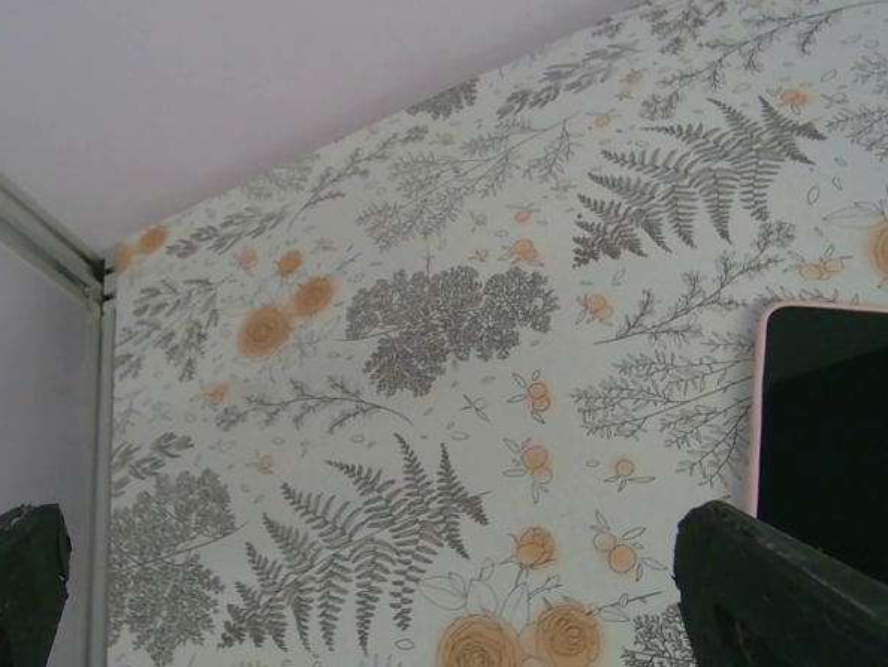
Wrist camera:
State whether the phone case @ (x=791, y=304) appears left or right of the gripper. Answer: Right
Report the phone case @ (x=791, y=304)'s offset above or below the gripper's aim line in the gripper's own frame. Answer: 2.3 in down
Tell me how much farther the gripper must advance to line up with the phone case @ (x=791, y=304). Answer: 8.5 in
